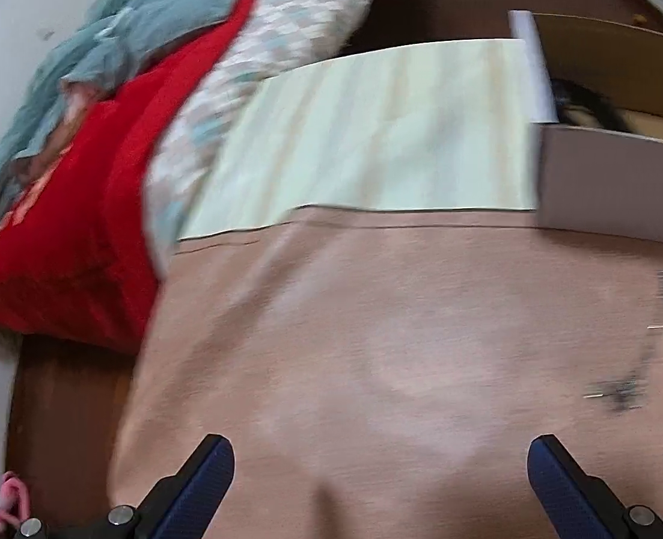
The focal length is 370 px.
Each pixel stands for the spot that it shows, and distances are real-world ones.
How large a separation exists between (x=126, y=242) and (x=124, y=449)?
0.170 meters

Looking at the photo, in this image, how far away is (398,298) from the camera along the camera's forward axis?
17.4 centimetres

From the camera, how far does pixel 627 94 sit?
0.540ft

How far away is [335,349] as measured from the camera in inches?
6.84

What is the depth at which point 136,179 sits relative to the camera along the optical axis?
0.888 ft

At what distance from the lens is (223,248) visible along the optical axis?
0.240 metres

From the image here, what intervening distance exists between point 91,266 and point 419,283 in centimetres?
33.2

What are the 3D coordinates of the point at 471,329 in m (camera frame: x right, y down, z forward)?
(0.062, 0.025, 0.153)

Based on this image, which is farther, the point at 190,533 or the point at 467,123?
the point at 467,123

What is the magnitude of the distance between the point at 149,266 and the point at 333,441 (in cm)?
22.3

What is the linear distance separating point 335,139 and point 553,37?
16.3 centimetres

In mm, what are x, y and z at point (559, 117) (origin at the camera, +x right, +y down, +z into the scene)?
(121, -91, 164)

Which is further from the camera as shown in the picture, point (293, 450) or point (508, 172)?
point (508, 172)

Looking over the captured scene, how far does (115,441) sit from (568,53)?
3.657ft

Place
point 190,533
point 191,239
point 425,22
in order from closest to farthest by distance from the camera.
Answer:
point 190,533 < point 191,239 < point 425,22

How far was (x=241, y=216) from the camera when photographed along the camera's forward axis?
249mm

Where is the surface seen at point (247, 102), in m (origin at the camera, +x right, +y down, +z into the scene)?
(-0.085, -0.166, 0.333)

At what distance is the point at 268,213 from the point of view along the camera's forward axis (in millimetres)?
239

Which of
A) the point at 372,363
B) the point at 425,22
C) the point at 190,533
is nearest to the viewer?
the point at 190,533

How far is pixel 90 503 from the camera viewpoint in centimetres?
74.7

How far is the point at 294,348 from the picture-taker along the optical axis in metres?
0.182

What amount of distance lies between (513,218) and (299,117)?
0.193 meters

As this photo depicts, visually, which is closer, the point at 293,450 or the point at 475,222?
the point at 293,450
